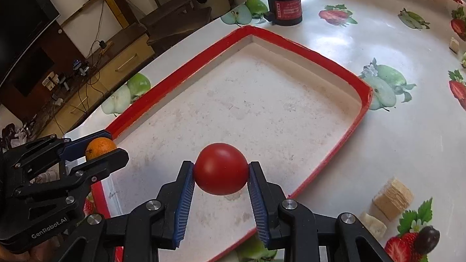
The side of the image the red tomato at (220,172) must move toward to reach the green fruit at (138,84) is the left.
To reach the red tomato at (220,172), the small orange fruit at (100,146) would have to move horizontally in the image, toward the right.
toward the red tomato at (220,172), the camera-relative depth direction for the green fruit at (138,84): closer
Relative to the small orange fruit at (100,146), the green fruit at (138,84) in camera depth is farther.
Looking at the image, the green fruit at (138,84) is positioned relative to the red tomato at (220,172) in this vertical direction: up.
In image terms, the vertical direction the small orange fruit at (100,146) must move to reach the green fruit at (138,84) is up.
